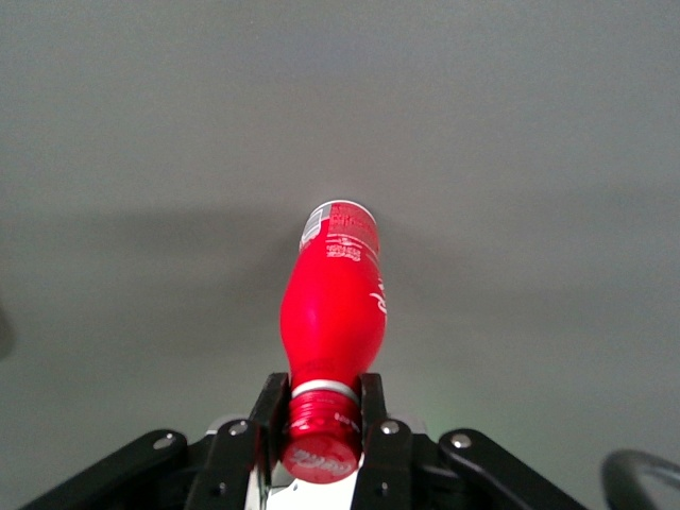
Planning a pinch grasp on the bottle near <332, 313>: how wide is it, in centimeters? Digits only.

4.3

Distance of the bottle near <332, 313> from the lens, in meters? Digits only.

0.168

